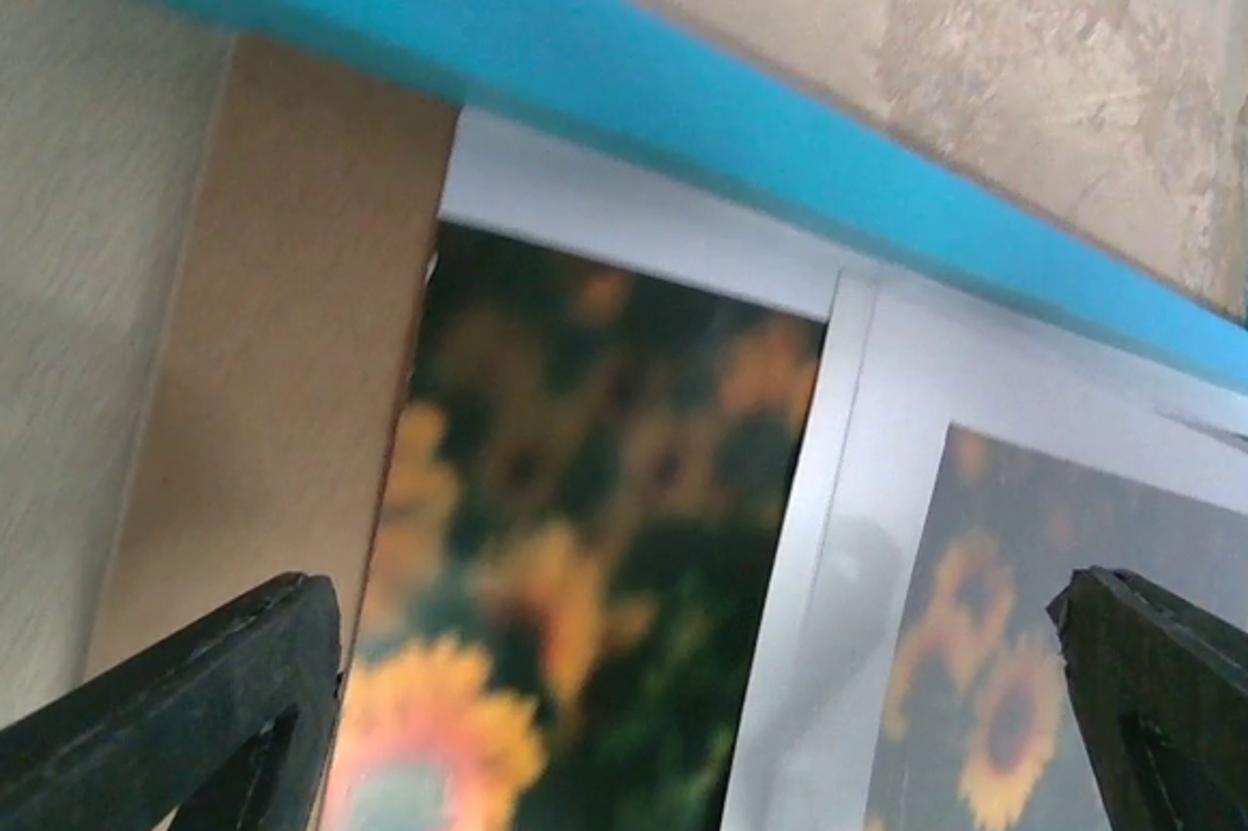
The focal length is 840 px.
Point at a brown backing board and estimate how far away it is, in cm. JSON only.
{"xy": [260, 467], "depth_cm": 11.5}
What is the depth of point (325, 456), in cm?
12.0
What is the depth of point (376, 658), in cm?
12.3
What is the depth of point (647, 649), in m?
0.155
